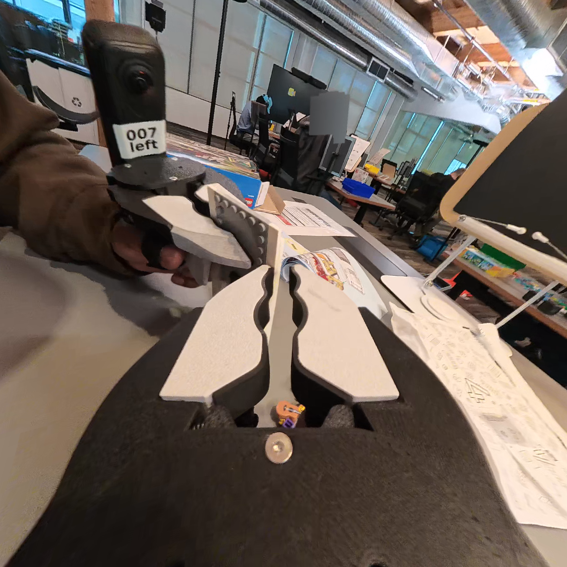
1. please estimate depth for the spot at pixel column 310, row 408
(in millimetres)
About 75 mm from the camera.
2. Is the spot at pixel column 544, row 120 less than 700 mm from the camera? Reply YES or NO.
YES
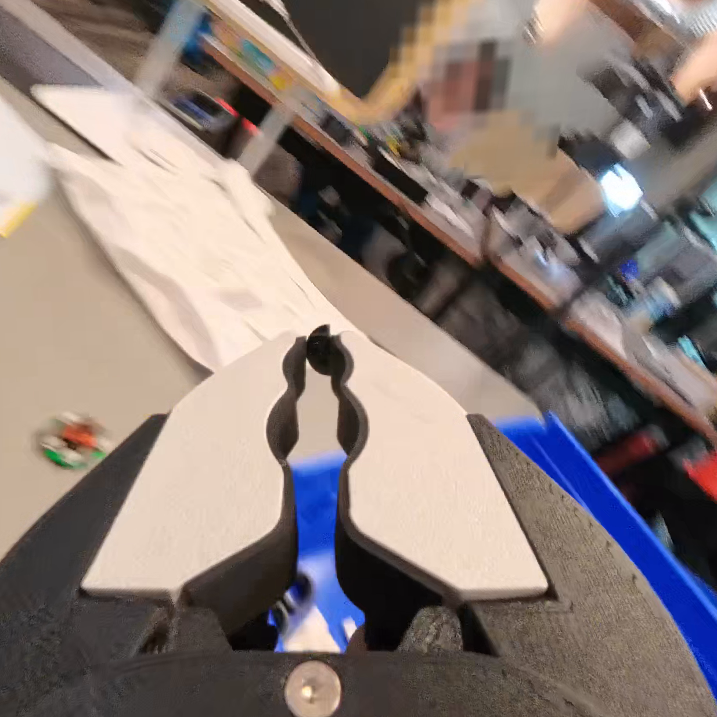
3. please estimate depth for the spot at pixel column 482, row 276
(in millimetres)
About 1803 mm from the camera.
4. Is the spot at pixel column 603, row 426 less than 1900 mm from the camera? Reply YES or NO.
NO
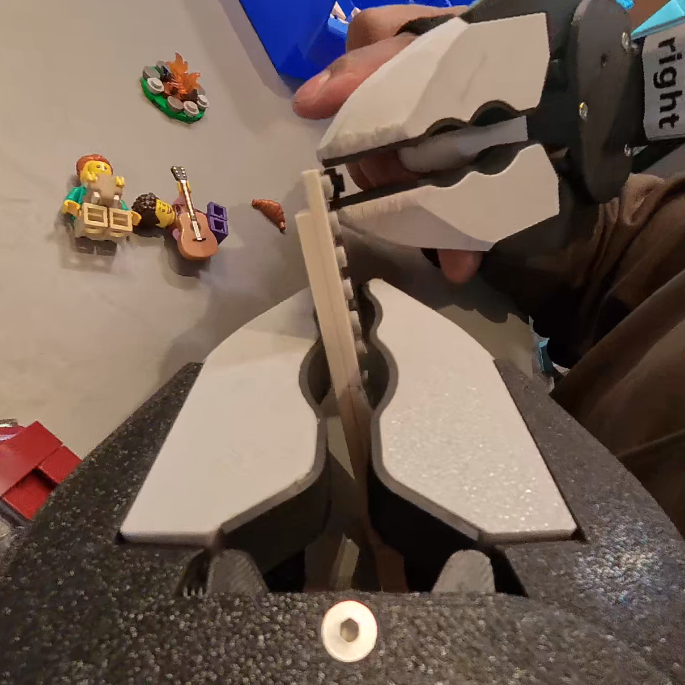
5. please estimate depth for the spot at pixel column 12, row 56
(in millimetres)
About 182 mm from the camera.
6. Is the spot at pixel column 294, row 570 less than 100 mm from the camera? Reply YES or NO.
NO
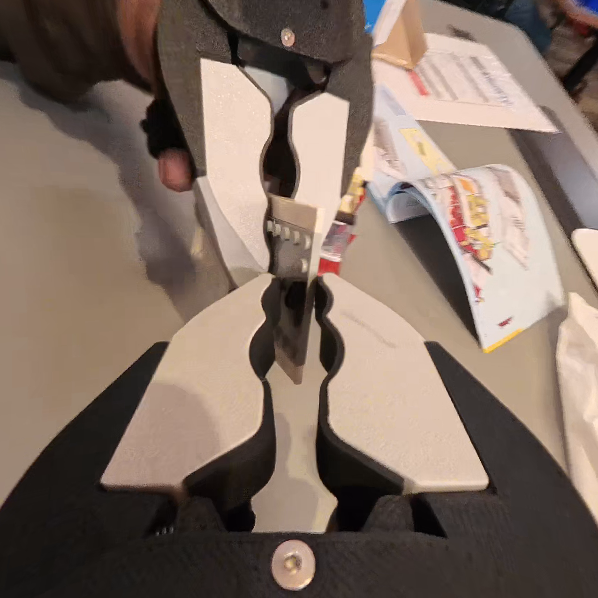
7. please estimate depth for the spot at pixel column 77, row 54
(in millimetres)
About 222 mm from the camera.
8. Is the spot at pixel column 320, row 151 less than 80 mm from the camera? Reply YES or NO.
NO
